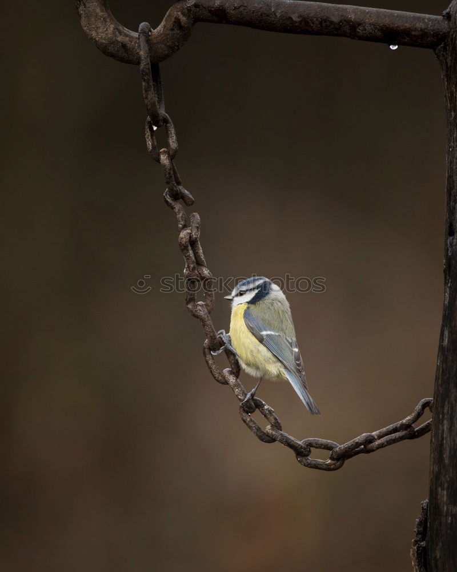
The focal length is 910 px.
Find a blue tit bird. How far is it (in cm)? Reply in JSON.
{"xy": [267, 336], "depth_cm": 70.5}
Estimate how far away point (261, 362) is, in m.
0.71
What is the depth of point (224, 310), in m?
0.83
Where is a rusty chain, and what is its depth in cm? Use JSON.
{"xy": [206, 307], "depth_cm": 57.0}
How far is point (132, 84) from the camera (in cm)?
82.6
